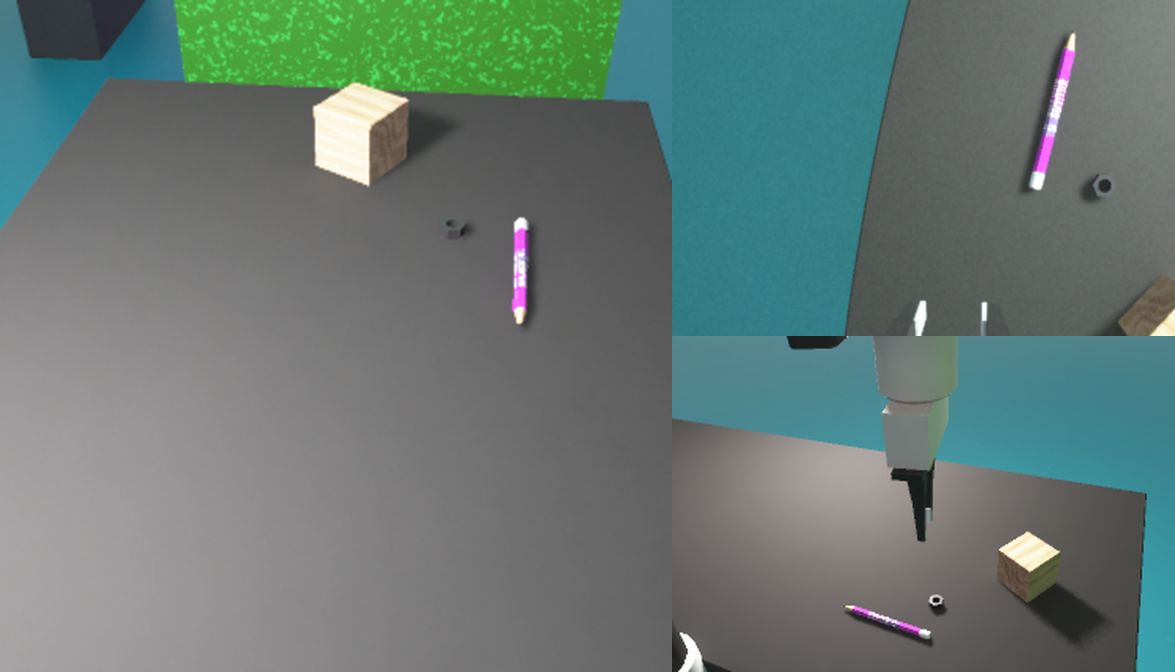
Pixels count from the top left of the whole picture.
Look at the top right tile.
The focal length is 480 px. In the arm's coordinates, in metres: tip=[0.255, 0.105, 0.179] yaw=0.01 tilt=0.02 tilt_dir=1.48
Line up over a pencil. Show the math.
Pencil: pixel (1052, 113)
Spot straight below the gripper: (970, 209)
Offset right in the image ≈ 0.059 m
Offset up in the image ≈ 0.071 m
Image right, in the arm's axes = (cos(yaw), sin(yaw)) = (cos(0.01), sin(0.01)) = (1.000, 0.010)
Image up, in the arm's axes = (-sin(yaw), cos(yaw)) = (-0.010, 1.000)
Move = offset right · image right + offset up · image up = 0.059 · (1.000, 0.010) + 0.071 · (-0.010, 1.000) = (0.058, 0.072) m
New position = tip + move = (0.255, 0.105) + (0.058, 0.072) = (0.313, 0.177) m
Length of the move = √(0.058² + 0.072²) = 0.092 m
Lined up to begin with (within 0.02 m)? 0.092 ≥ 0.02, so no
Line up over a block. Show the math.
Block: pixel (1172, 329)
Spot straight below the gripper: (970, 209)
Offset right in the image ≈ 0.143 m
Offset up in the image ≈ -0.078 m
Image right, in the arm's axes = (cos(yaw), sin(yaw)) = (cos(0.01), sin(0.01)) = (1.000, 0.010)
Image up, in the arm's axes = (-sin(yaw), cos(yaw)) = (-0.010, 1.000)
Move = offset right · image right + offset up · image up = 0.143 · (1.000, 0.010) + (-0.078) · (-0.010, 1.000) = (0.144, -0.077) m
New position = tip + move = (0.255, 0.105) + (0.144, -0.077) = (0.399, 0.028) m
Length of the move = √(0.144² + (-0.077)²) = 0.163 m
Lined up to begin with (within 0.02 m)? 0.163 ≥ 0.02, so no
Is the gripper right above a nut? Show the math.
Nut: pixel (1110, 184)
Spot straight below the gripper: (970, 209)
Offset right in the image ≈ 0.103 m
Offset up in the image ≈ 0.020 m
Image right, in the arm's axes = (cos(yaw), sin(yaw)) = (cos(0.01), sin(0.01)) = (1.000, 0.010)
Image up, in the arm's axes = (-sin(yaw), cos(yaw)) = (-0.010, 1.000)
Move = offset right · image right + offset up · image up = 0.103 · (1.000, 0.010) + 0.020 · (-0.010, 1.000) = (0.103, 0.021) m
New position = tip + move = (0.255, 0.105) + (0.103, 0.021) = (0.358, 0.126) m
Length of the move = √(0.103² + 0.021²) = 0.105 m
Lined up (within 0.02 m)? 0.105 ≥ 0.02, so no
